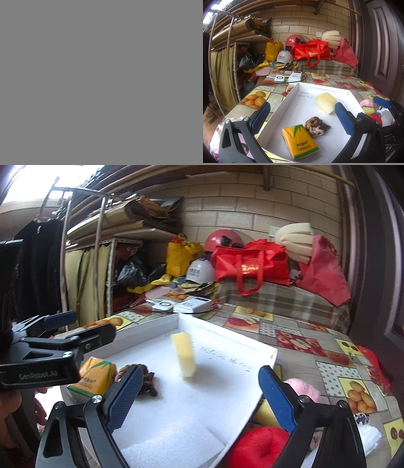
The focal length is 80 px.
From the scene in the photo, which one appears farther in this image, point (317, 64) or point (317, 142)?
point (317, 64)

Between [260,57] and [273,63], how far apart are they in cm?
18.1

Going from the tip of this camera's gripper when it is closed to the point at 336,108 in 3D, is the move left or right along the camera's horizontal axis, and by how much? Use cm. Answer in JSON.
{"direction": "right", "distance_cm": 5.0}

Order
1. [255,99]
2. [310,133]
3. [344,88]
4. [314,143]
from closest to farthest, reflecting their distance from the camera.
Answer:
[314,143] → [310,133] → [255,99] → [344,88]

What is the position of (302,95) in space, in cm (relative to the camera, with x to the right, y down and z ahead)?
(0.0, 5.6, 32.5)

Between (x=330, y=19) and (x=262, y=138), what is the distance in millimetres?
1420

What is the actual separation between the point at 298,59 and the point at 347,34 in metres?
0.962

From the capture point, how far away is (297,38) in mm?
780

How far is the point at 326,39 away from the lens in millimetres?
765

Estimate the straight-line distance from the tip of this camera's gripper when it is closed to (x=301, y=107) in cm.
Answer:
12.9

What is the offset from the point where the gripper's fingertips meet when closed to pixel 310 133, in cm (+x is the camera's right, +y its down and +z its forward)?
(1.7, 7.9, 1.3)

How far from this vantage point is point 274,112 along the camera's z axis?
6.44 inches

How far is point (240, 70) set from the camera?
0.772 metres

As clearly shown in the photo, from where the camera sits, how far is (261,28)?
694mm

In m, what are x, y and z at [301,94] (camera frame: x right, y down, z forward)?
(-0.003, 0.054, 0.329)

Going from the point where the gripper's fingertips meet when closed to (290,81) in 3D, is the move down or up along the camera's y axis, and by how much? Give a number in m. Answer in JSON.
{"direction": "up", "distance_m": 0.035}

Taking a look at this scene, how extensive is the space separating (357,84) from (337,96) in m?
0.352

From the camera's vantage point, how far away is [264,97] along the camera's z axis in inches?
10.79

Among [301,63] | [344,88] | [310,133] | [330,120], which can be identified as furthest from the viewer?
[301,63]

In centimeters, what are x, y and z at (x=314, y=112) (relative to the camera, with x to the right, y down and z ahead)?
(3.9, 9.8, 23.0)

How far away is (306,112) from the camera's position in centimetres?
23.1

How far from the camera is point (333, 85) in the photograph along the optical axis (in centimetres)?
46.1

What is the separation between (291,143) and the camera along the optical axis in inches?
4.13

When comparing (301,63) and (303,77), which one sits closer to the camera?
(303,77)

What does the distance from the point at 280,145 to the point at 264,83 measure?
0.333 meters

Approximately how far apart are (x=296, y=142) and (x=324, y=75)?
1.981 ft

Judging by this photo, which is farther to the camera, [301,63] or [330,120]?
[301,63]
